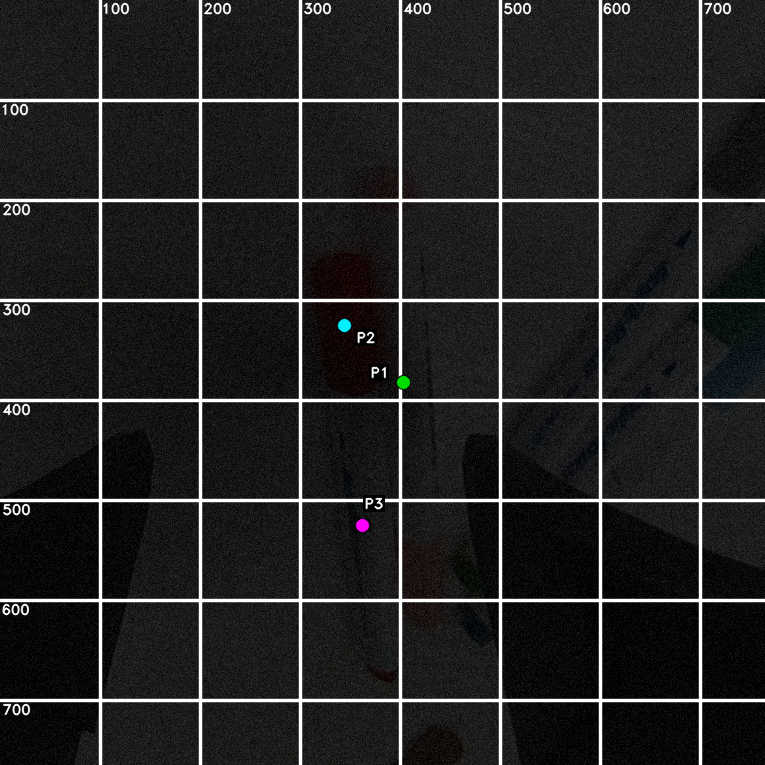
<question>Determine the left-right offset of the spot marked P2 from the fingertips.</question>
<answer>right 0.9 cm</answer>
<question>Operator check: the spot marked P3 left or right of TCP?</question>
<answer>right</answer>
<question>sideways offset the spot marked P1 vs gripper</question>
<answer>right 2.3 cm</answer>
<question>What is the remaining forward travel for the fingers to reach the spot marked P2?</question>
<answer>about 2.3 cm</answer>
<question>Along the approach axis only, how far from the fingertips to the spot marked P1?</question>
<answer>about 2.0 cm</answer>
